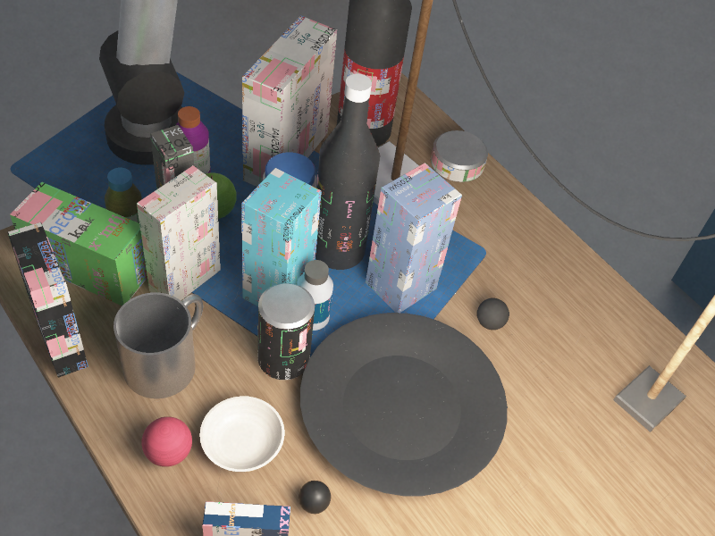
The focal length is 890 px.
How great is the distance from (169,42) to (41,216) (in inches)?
11.59

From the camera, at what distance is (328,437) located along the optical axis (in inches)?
41.48

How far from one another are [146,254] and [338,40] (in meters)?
1.848

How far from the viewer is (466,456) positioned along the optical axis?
1.057 metres

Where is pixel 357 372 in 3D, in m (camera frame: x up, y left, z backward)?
(-0.132, 0.001, -1.127)

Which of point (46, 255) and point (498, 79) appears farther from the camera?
point (498, 79)

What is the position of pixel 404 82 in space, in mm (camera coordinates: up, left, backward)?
(312, -79, -1497)

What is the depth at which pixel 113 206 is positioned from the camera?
1141 millimetres

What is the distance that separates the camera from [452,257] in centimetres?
126.5

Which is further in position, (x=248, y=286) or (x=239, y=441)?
(x=248, y=286)

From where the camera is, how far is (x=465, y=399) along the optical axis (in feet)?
3.657

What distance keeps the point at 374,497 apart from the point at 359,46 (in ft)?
2.023

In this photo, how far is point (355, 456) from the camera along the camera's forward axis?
1.046 metres

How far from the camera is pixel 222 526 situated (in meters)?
0.926

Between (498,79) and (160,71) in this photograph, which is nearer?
(160,71)

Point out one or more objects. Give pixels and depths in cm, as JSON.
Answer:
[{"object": "ball", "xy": [315, 497], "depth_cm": 98.7}, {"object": "box", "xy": [288, 96], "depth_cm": 118.1}, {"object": "plate", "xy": [403, 404], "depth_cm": 110.5}]

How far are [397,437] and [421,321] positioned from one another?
0.544ft

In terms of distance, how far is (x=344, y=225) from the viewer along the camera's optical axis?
115.9cm
